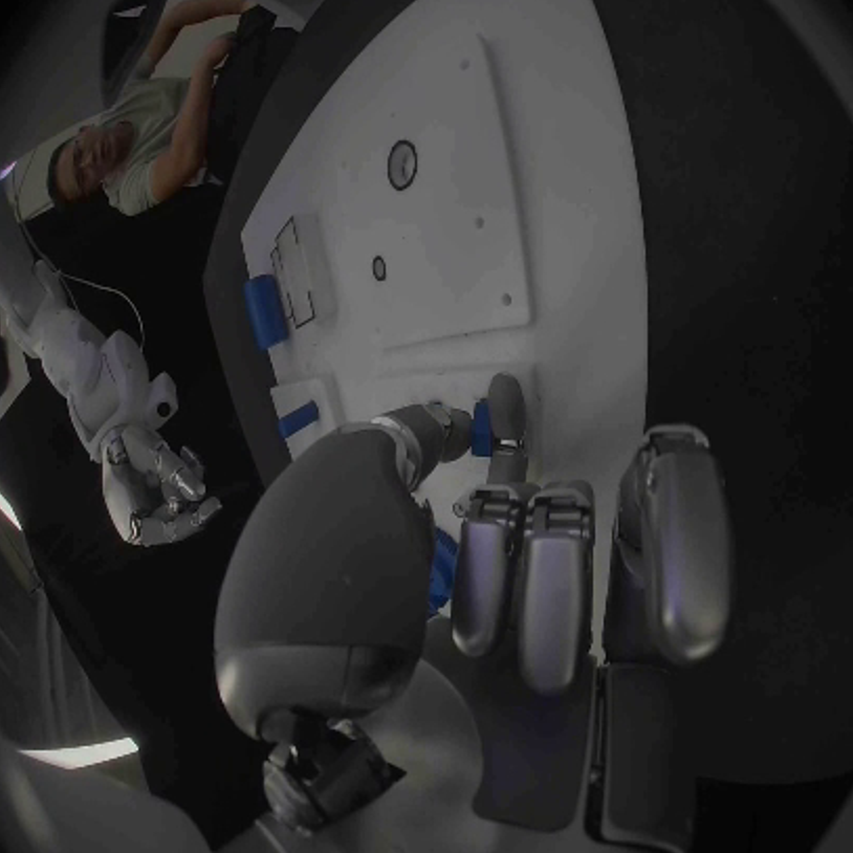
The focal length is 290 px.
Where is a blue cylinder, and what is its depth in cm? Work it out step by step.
Pixel: (263, 296)
Edge pixels: (258, 278), (274, 345)
Apparent span = sqrt((274 - 258)^2 + (345 - 278)^2) = 69 px
Physical span ≈ 5.8 cm
Distance from the camera = focal length * physical span / apparent span = 290 * 5.8 / 69 = 24.4 cm
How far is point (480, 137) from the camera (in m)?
0.093
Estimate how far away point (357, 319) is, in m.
0.194
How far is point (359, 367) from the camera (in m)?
0.213
